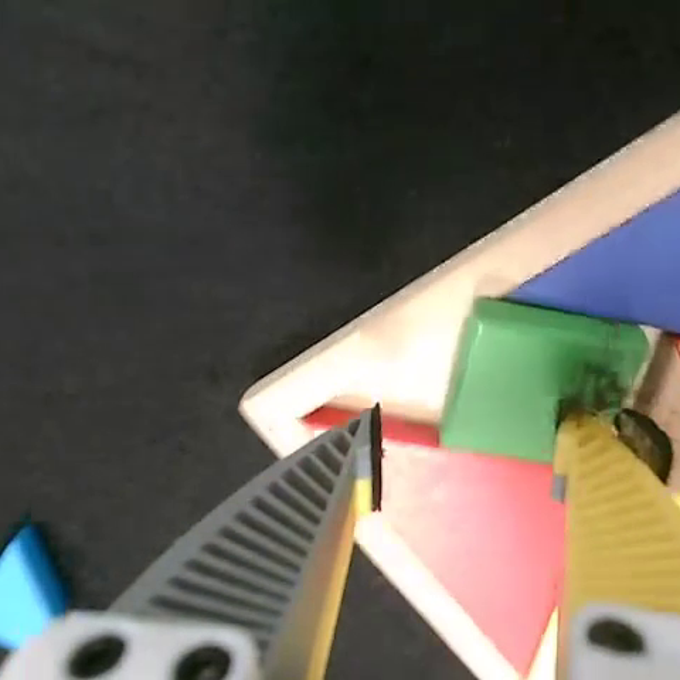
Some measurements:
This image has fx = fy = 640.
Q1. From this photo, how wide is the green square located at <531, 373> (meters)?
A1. 0.034 m

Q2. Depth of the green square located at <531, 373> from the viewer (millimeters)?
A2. 126 mm

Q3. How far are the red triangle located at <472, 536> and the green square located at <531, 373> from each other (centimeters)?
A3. 4.7 cm

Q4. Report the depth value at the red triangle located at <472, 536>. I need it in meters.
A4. 0.149 m

